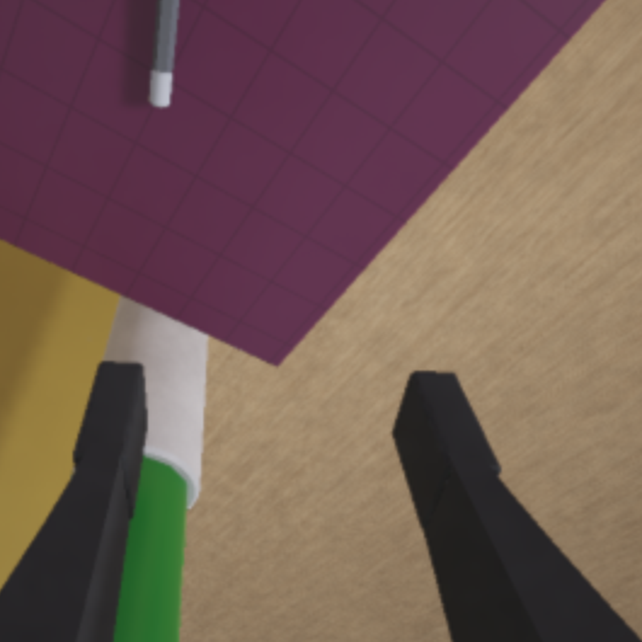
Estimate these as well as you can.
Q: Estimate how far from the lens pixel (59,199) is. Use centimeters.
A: 24.9 centimeters
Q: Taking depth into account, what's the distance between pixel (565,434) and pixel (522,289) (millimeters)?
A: 623 millimeters
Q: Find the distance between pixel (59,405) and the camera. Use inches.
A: 24.0 inches
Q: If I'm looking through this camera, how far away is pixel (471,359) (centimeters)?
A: 164.5 centimeters
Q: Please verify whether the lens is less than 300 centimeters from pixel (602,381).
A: yes
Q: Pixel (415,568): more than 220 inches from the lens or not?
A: no
